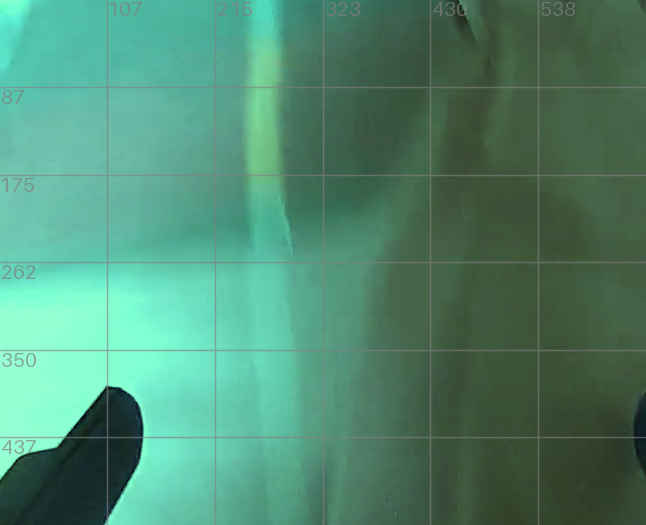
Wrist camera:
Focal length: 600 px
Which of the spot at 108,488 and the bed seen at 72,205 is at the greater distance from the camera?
The bed seen at 72,205.
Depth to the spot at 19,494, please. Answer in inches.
Approx. 3.0 inches.
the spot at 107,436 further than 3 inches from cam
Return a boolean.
True
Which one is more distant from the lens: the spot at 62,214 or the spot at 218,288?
The spot at 62,214.
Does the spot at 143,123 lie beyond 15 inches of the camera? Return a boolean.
False
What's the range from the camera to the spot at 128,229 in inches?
Approx. 10.2 inches.
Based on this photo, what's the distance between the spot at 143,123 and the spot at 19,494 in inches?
Approx. 9.4 inches.
